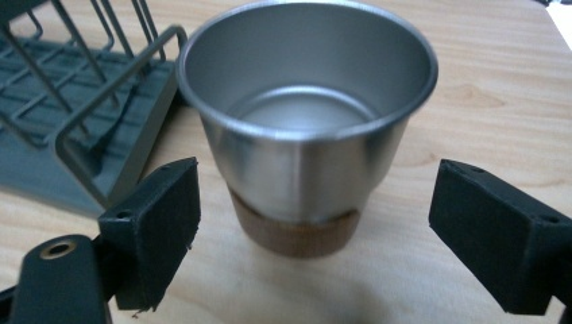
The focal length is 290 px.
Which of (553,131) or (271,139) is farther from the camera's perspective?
(553,131)

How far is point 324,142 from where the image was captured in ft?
0.226

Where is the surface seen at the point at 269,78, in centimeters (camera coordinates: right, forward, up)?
(-0.7, 13.0, 3.7)

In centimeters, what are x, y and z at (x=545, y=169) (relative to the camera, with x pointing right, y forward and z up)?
(14.5, 16.1, -0.4)

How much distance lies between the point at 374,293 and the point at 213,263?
2.82 inches

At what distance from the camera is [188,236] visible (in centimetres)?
8.3

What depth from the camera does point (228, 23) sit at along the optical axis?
109mm

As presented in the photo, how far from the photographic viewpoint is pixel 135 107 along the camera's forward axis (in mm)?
156

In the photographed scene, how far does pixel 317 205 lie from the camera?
9.4cm

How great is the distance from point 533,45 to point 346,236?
25.0 cm

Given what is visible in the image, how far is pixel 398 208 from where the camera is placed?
0.488 ft

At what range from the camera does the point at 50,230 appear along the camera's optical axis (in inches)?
5.76

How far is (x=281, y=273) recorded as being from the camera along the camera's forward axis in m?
0.130

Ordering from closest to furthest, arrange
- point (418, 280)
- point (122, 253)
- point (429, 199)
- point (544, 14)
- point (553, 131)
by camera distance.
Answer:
1. point (122, 253)
2. point (418, 280)
3. point (429, 199)
4. point (553, 131)
5. point (544, 14)

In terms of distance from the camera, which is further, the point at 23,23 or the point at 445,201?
the point at 23,23

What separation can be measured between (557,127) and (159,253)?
0.233 meters

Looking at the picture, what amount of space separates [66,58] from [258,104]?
0.128 meters
